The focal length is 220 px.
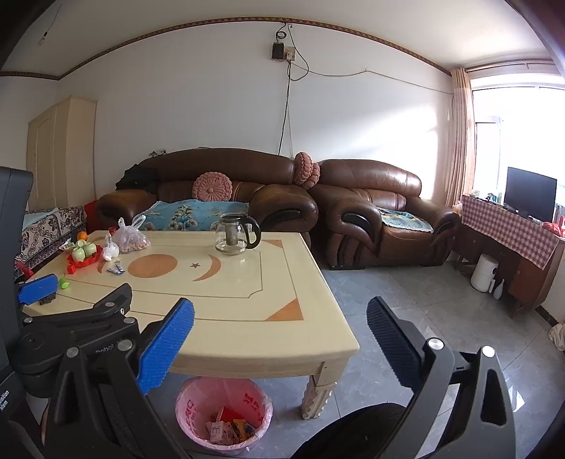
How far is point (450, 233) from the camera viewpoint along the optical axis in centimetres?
168.8

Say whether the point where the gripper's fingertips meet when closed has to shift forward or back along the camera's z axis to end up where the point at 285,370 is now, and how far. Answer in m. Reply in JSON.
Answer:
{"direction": "forward", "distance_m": 0.314}

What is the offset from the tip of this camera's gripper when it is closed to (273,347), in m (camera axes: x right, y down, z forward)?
(-0.016, 0.205, 0.311)

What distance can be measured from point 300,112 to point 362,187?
41.60 inches

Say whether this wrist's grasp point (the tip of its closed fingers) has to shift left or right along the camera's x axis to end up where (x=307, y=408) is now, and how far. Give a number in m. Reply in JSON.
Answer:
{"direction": "right", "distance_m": 0.095}

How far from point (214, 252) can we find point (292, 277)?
1.151 ft

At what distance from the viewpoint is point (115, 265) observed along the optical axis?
67.8 cm

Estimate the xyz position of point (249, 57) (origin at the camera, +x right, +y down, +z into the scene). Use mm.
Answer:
(-333, -2018, 1787)

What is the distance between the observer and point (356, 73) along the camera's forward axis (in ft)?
6.263

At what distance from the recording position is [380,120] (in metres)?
2.134

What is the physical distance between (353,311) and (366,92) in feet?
7.830

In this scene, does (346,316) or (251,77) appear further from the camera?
(251,77)

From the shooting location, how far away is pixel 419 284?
1.519m

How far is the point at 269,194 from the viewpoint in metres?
1.545

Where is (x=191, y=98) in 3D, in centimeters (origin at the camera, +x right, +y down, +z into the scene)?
(-97.1, -154.6, 189.8)

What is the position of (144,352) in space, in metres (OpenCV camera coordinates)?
(-0.057, 0.049, 0.070)

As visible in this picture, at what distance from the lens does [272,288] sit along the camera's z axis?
66.7 centimetres

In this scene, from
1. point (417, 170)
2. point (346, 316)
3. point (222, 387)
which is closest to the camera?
point (222, 387)

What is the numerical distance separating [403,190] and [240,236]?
6.814ft

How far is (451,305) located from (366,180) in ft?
4.820

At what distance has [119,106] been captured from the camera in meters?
1.782

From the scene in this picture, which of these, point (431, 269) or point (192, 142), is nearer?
point (431, 269)

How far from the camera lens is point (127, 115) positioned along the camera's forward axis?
1.847 m

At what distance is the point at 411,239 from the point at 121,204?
95.32 inches

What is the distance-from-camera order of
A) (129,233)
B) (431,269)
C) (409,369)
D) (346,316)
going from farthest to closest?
1. (431,269)
2. (346,316)
3. (129,233)
4. (409,369)

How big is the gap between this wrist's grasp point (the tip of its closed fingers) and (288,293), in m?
0.533

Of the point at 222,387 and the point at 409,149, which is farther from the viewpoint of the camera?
the point at 409,149
